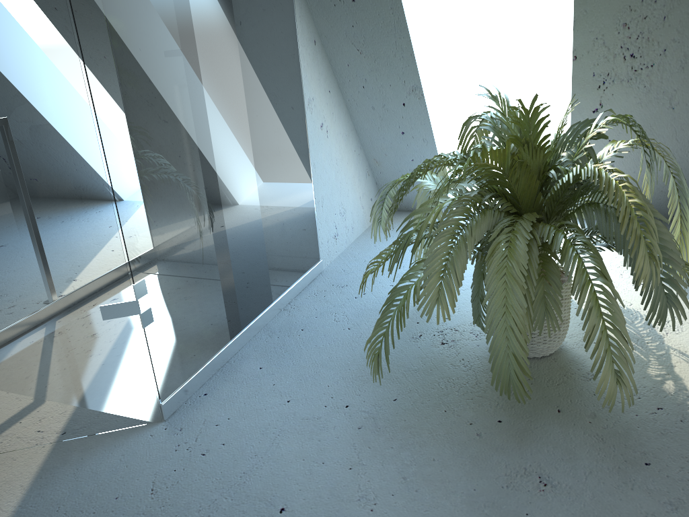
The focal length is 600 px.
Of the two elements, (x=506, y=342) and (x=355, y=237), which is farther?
(x=355, y=237)

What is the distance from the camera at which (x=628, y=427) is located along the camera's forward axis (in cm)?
166

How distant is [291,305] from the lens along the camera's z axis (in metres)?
2.58

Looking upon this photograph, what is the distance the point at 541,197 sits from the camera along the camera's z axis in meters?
1.99

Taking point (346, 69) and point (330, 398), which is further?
point (346, 69)

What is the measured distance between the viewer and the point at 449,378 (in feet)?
6.43

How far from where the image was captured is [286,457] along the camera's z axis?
1.66 metres

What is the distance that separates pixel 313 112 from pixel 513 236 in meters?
1.35

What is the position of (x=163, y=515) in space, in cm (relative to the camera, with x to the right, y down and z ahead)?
(-45, 64, 149)

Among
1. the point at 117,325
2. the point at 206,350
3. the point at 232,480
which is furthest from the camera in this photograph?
the point at 206,350

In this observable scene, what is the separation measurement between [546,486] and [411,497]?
1.11ft

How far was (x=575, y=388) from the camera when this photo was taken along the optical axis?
1856 millimetres

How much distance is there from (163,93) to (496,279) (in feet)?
3.62

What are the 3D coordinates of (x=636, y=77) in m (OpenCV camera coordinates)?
(1.21, -0.75, 2.48)

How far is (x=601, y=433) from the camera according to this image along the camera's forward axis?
165 cm

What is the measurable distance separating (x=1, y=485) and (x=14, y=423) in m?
0.18

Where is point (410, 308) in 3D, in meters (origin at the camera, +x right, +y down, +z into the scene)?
(0.27, 0.21, 2.46)

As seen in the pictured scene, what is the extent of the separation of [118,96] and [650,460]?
5.55 ft

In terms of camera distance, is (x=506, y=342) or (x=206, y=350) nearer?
(x=506, y=342)

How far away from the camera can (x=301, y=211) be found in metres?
2.66

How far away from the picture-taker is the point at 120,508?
153 centimetres

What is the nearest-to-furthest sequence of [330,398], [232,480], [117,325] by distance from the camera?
[232,480] < [117,325] < [330,398]

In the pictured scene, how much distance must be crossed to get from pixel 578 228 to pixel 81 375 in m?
1.50
